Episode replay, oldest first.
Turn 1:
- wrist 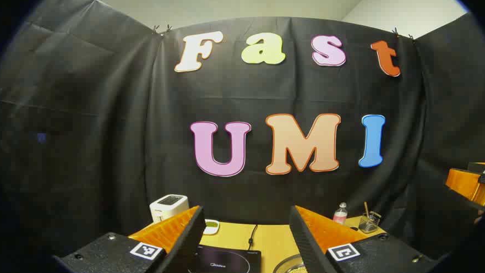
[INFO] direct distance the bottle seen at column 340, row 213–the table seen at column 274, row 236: 0.321m
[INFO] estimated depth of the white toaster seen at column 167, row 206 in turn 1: 0.676m
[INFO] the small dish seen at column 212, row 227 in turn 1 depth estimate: 0.760m
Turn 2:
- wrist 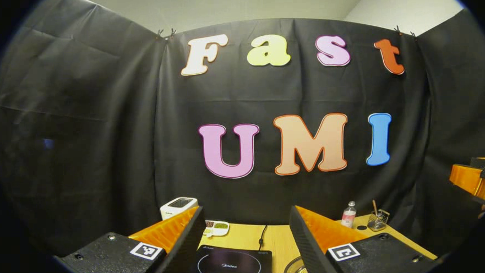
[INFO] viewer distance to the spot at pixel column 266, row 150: 0.825m
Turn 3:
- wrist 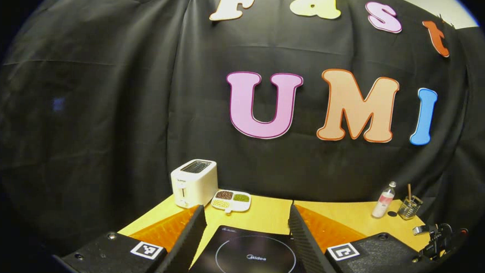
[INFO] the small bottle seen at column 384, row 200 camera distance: 0.472m
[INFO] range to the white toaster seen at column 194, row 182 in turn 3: 0.569m
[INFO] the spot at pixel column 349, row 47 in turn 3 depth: 0.543m
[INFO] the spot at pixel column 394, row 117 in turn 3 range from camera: 0.533m
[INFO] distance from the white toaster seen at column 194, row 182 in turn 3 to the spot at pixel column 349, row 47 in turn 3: 0.855m
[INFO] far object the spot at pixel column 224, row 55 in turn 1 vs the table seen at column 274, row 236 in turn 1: The spot at pixel column 224, row 55 in turn 1
